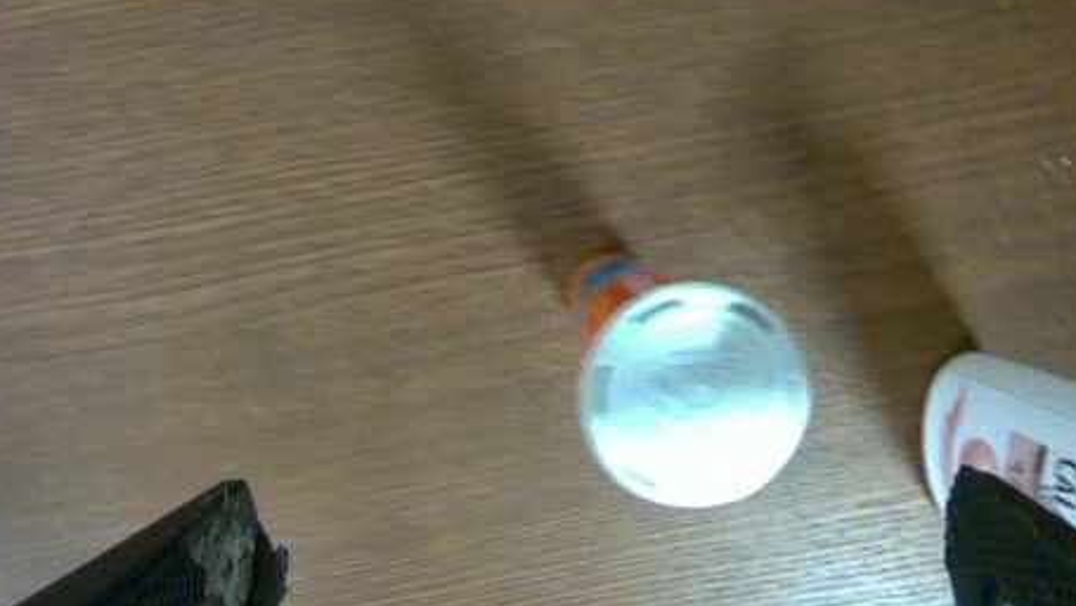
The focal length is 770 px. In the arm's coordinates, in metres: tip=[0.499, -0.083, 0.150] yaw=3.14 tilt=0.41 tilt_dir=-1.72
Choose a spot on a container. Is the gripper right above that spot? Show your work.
Container: pixel (691, 375)
Going straight down, the gripper lands at: (543, 340)
Error right in the image: about 0.019 m
Error up in the image: about 0.015 m (as if seen from straight overhead; perspective puts the point's pixel below the landing spot)
Image right, in the arm's axes = (cos(yaw), sin(yaw)) = (cos(3.14), sin(3.14)) = (-1.000, 0.002)
Image up, in the arm's axes = (-sin(yaw), cos(yaw)) = (-0.002, -1.000)
Move = error right * image right + error up * image up = 0.019 * (-1.000, 0.002) + 0.015 * (-0.002, -1.000) = (-0.019, -0.015) m
Target = tip + move = (0.499, -0.083) + (-0.019, -0.015) = (0.480, -0.098) m
Length of the move = sqrt((-0.019)^2 + (-0.015)^2) = 0.024 m
Lined up (within 0.02 m)? 0.024 >= 0.02, so no
